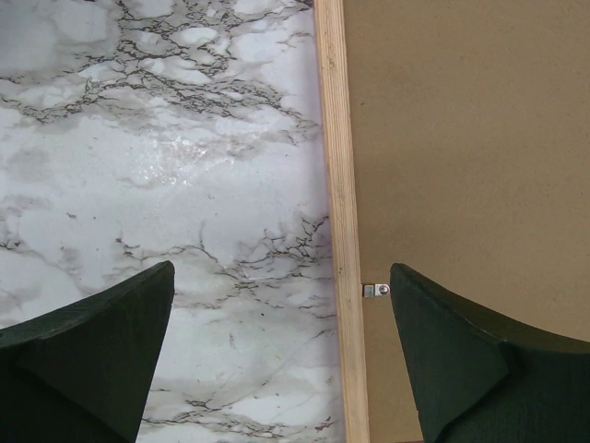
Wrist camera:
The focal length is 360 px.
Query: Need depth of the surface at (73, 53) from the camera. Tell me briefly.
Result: Somewhere near 21.1 cm.
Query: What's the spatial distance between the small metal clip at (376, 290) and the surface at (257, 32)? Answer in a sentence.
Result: It comes to 16.8 cm.
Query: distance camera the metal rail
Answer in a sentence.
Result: I can't spot any metal rail.
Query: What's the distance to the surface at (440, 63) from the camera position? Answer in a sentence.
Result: It's roughly 20.3 cm from the lens.
